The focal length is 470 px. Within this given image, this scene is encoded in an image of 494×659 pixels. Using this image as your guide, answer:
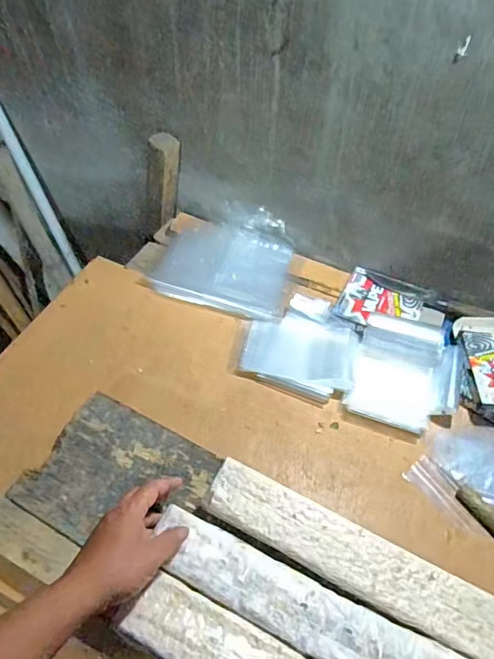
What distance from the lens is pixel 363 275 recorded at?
0.881 metres

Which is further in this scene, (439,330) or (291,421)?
(439,330)

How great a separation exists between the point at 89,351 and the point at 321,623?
50.8 centimetres

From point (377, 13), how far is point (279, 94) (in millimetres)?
181

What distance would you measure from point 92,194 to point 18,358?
1.776ft

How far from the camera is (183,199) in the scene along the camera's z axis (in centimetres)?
97.5

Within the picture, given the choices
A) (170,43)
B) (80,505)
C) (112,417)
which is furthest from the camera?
(170,43)

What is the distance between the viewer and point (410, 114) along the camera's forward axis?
0.644 m

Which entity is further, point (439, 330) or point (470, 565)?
point (439, 330)

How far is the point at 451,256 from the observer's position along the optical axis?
0.781 metres

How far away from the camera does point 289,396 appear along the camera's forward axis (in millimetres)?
733

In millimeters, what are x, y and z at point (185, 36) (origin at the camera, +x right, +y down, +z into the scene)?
(-92, -438, 705)

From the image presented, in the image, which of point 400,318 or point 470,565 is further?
point 400,318

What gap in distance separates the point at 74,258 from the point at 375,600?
1.126m

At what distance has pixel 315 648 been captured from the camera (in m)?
0.469

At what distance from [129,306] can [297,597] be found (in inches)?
20.74

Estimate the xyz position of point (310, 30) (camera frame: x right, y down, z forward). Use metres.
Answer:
(0.084, -0.394, 0.623)

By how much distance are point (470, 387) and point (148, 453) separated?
493 mm

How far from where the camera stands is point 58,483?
602 mm

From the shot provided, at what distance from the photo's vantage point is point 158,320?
2.680ft

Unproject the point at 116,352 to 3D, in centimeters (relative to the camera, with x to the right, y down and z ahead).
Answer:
(-21.3, 3.7, 76.8)

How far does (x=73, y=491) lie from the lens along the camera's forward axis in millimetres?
597

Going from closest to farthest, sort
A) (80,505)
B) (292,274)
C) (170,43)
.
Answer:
1. (80,505)
2. (170,43)
3. (292,274)
